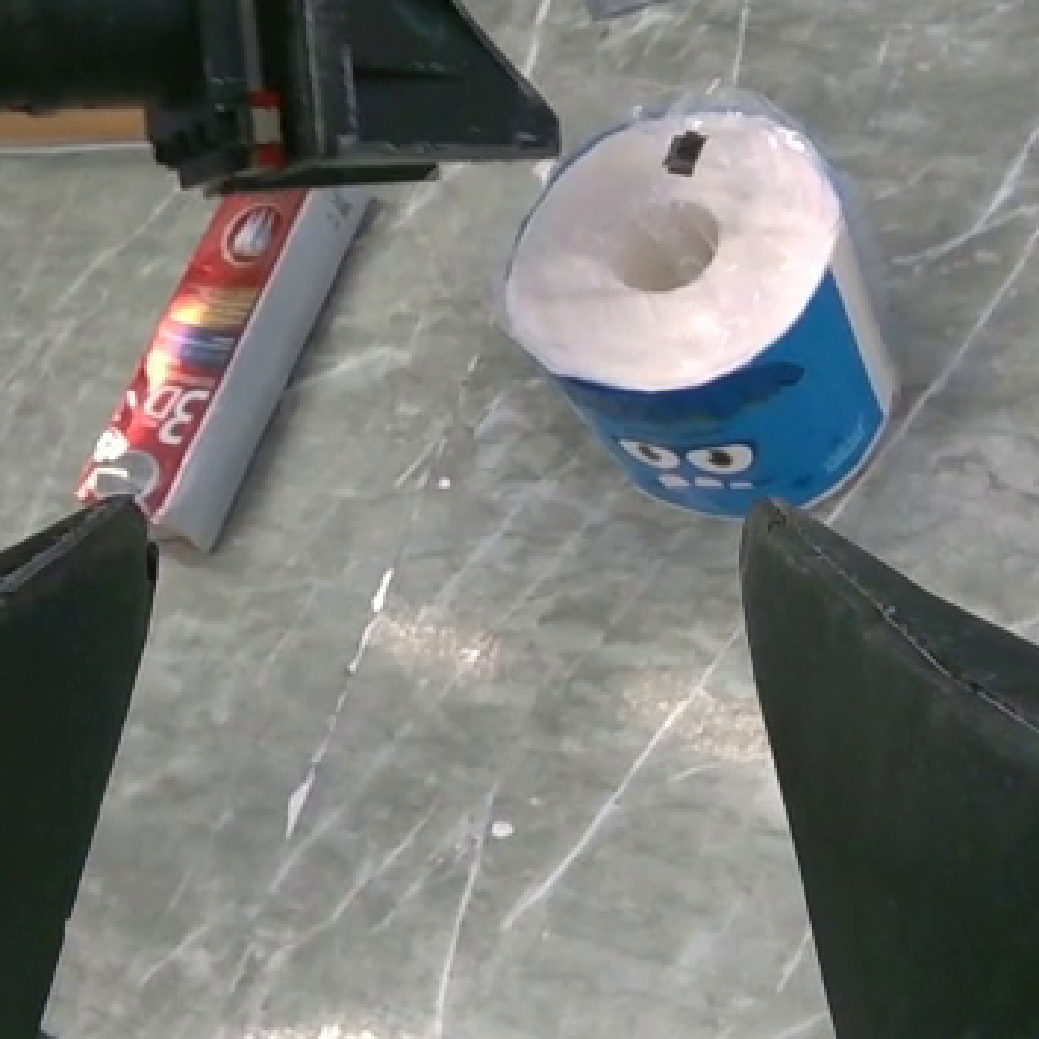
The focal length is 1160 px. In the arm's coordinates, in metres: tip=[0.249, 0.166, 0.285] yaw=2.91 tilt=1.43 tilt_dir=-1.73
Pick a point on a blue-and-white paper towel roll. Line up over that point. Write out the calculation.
Blue-and-white paper towel roll: pixel (699, 310)
Spot straight below the gripper: (845, 851)
Error right in the image ≈ -0.003 m
Error up in the image ≈ 0.140 m
Image right, in the arm's axes = (cos(yaw), sin(yaw)) = (cos(2.91), sin(2.91)) = (-0.973, 0.230)
Image up, in the arm's axes = (-sin(yaw), cos(yaw)) = (-0.230, -0.973)
Move = error right · image right + error up · image up = -0.003 · (-0.973, 0.230) + 0.140 · (-0.230, -0.973) = (-0.029, -0.137) m
Target = tip + move = (0.249, 0.166) + (-0.029, -0.137) = (0.220, 0.029) m
Length of the move = √((-0.029)² + (-0.137)²) = 0.140 m
Lined up before the move (within 0.02 m)? 0.140 ≥ 0.02, so no
